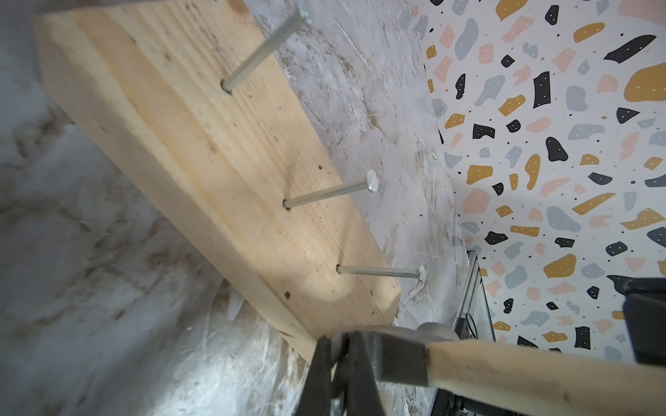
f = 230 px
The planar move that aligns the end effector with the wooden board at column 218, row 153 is 1.7 in left and 2.7 in up.
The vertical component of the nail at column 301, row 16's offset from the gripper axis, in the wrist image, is 4.1 in up.
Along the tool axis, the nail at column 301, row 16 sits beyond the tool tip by 0.7 in.
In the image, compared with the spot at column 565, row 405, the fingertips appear higher.
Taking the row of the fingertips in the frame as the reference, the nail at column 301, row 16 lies above it.
